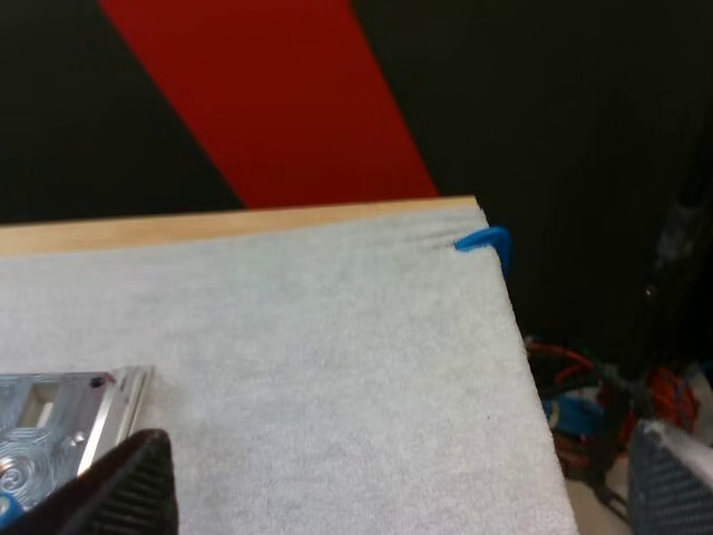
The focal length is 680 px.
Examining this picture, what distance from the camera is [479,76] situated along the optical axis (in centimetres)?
93.6

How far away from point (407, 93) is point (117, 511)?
0.917 metres

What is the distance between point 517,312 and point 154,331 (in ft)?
2.715

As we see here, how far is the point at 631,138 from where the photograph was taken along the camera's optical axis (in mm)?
1019

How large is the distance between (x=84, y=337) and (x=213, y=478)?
7.58 inches

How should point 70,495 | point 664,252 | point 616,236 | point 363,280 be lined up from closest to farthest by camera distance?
1. point 70,495
2. point 363,280
3. point 664,252
4. point 616,236

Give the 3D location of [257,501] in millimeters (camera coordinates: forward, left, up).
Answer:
(476, 75, -155)

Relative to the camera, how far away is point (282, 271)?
643 mm

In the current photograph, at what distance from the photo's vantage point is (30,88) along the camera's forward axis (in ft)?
3.024

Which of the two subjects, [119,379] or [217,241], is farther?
[217,241]

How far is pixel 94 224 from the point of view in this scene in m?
0.703

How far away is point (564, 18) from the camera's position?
884 mm

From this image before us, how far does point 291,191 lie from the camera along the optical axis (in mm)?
1060

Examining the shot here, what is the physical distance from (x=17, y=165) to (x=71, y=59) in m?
0.208

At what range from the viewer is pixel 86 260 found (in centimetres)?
66.3

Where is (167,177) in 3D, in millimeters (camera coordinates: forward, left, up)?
(1034, 300, 153)

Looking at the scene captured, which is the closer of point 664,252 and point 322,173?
point 664,252

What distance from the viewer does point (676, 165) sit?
105.6 centimetres

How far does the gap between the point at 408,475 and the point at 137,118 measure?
695 millimetres

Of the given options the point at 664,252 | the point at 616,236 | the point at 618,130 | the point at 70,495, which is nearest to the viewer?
the point at 70,495

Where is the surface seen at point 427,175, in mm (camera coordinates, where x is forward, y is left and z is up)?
(1051, -96, 160)

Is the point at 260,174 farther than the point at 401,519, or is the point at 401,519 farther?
the point at 260,174

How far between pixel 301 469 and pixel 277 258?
231 mm
